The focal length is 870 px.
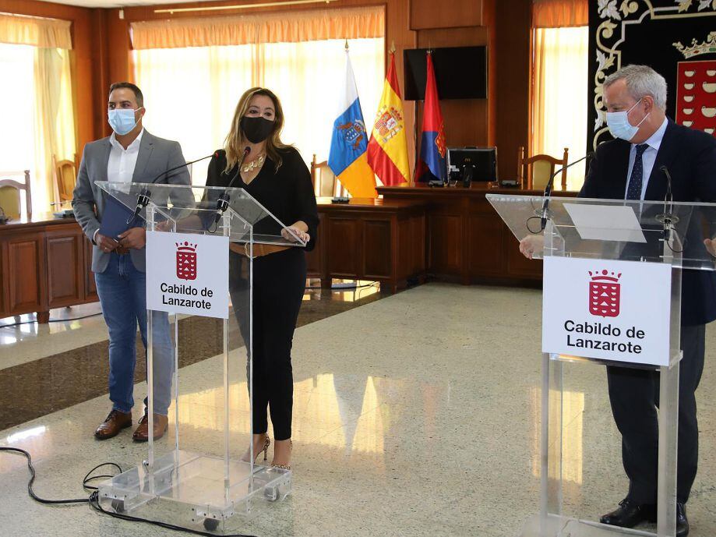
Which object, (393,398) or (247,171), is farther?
(393,398)

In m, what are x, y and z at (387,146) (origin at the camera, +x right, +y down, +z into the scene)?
(0.31, -1.29, 9.10)

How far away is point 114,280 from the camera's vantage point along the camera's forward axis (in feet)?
12.4

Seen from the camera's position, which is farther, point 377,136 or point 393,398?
point 377,136

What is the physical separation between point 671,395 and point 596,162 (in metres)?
0.84

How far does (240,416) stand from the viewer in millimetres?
2977

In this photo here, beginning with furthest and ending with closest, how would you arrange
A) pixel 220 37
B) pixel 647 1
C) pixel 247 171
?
1. pixel 220 37
2. pixel 647 1
3. pixel 247 171

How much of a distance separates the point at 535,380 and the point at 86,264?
149 inches

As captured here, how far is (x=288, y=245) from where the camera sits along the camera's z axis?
2.89 metres

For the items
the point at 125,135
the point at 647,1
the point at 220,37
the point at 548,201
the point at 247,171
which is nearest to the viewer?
the point at 548,201

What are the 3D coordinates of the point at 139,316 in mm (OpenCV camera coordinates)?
(-950, 210, 3806)

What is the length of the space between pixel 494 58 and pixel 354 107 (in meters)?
1.66

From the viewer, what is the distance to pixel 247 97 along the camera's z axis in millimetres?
3140

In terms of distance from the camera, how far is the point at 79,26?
11822mm

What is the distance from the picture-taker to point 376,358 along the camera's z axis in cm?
529

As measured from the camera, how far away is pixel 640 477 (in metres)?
2.66

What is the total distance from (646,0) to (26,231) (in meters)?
5.94

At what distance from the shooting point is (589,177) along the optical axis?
2.86 meters

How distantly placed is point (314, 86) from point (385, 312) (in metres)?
4.85

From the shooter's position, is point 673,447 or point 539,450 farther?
point 539,450

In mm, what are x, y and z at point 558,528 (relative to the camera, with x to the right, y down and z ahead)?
(598, 778, 2574)

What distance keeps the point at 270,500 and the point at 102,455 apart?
2.97ft

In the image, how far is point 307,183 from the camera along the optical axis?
10.5ft
